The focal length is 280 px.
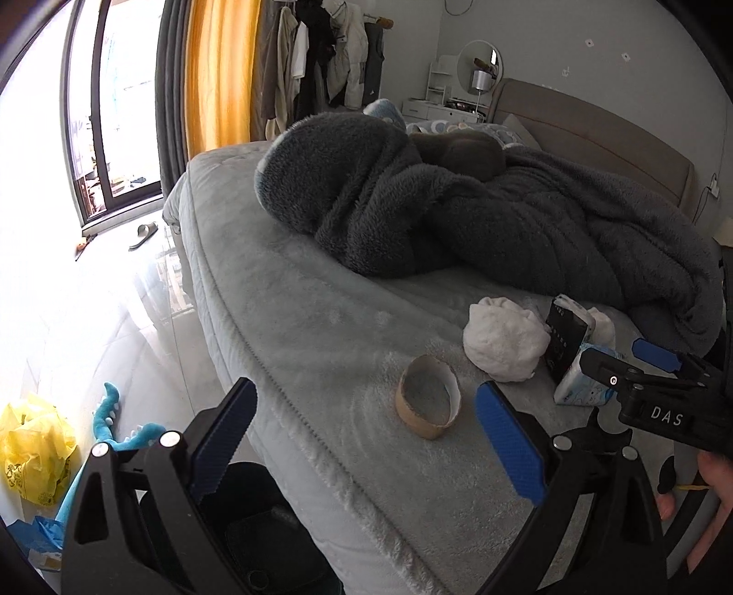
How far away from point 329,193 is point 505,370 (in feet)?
0.820

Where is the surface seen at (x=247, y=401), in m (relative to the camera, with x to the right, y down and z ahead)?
(-0.048, 0.040, 0.103)

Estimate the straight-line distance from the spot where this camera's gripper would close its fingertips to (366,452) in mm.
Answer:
72

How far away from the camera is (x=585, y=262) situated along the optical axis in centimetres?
31.1

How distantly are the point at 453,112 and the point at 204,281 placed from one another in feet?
7.159

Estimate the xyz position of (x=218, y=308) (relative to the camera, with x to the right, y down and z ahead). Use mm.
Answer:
(-160, 6, 281)

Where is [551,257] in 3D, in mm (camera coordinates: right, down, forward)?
(246, -60, 308)

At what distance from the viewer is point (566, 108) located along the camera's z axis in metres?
1.163

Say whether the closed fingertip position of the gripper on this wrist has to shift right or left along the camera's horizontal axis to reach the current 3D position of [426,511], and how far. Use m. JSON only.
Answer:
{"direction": "right", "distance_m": 0.037}

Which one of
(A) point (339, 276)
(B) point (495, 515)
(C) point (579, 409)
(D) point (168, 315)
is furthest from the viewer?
(D) point (168, 315)

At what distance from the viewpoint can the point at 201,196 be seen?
502 millimetres

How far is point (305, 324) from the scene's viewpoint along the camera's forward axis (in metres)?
0.247

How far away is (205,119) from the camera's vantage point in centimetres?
118.9

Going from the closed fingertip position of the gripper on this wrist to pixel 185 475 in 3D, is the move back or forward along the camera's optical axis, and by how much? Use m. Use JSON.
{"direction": "back", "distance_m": 0.072}

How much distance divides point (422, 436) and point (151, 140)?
225.8cm

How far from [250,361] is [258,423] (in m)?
0.055

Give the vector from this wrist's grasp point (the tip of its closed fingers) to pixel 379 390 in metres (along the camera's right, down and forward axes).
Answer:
(0.011, 0.029, 0.068)

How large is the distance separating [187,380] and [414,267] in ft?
2.207

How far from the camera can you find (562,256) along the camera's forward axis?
31.2cm

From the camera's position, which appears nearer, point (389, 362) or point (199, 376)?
point (389, 362)

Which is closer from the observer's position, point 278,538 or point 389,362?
point 389,362

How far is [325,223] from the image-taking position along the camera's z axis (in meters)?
0.305

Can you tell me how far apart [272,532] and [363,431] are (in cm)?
43.8

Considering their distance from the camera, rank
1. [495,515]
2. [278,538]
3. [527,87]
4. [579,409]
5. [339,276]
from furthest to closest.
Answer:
[527,87] → [278,538] → [339,276] → [579,409] → [495,515]

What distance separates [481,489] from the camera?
0.453ft

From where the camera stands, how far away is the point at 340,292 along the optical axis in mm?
281

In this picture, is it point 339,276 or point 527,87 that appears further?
point 527,87
